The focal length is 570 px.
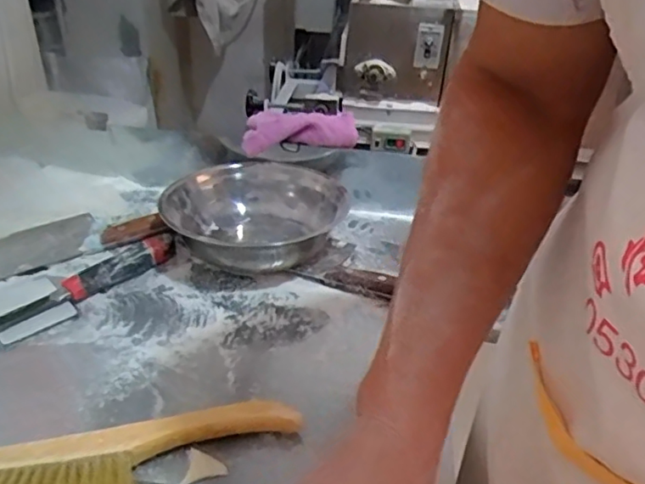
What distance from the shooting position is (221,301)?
633 millimetres

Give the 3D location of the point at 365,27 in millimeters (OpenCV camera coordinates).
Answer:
(116, -582, 1563)

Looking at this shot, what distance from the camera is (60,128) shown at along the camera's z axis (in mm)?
805

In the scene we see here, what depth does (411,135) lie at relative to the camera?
5.189 feet

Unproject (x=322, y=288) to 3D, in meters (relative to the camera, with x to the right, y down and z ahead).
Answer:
(0.000, 0.055, 0.669)

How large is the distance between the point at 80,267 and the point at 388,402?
48.7 cm

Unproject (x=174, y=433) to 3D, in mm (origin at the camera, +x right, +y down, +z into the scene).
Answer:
(-120, 155, 453)

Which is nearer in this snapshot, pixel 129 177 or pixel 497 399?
pixel 497 399

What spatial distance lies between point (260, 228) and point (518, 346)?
1.337ft

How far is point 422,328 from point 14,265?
0.53 metres

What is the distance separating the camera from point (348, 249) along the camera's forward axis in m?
0.74

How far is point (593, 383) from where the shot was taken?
33.4cm

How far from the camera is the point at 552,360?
1.256ft

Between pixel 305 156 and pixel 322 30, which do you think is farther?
pixel 322 30

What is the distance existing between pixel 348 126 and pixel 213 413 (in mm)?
456

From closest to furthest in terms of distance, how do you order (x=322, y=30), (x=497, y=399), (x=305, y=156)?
(x=497, y=399), (x=305, y=156), (x=322, y=30)

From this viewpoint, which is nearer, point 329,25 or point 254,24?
point 329,25

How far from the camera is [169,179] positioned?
850 millimetres

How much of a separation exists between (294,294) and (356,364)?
0.462ft

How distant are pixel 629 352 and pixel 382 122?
1356 millimetres

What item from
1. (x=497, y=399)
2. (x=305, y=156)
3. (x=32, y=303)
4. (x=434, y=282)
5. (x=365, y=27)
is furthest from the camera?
(x=365, y=27)

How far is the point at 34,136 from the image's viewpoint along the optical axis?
31.67 inches

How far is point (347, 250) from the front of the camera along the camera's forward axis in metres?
0.74
